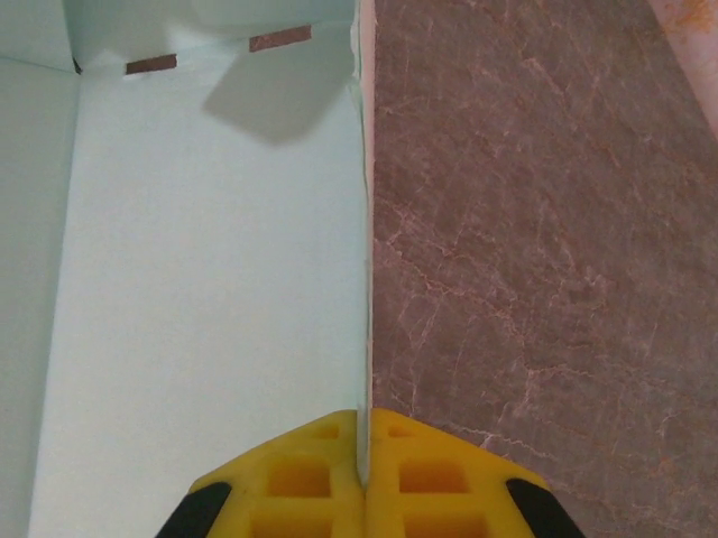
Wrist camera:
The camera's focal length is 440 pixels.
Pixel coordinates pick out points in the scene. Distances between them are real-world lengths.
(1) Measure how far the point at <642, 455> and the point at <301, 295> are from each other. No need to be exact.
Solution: 285 millimetres
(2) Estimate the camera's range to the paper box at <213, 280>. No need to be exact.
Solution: 140 millimetres
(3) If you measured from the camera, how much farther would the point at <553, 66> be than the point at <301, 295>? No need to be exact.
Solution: 132 millimetres
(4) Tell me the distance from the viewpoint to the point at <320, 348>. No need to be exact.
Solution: 135 millimetres
